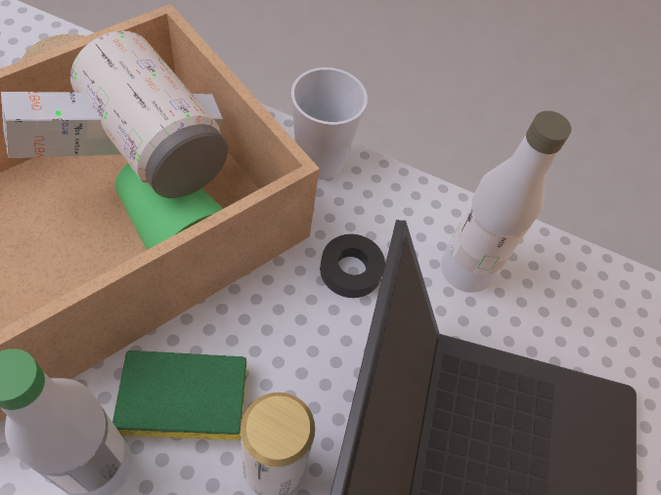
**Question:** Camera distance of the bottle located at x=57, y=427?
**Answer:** Around 40.4 cm.

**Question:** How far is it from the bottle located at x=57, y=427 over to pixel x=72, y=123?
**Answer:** Roughly 28.3 cm.

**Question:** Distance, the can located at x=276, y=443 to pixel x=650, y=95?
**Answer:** About 192.6 cm, straight-line.

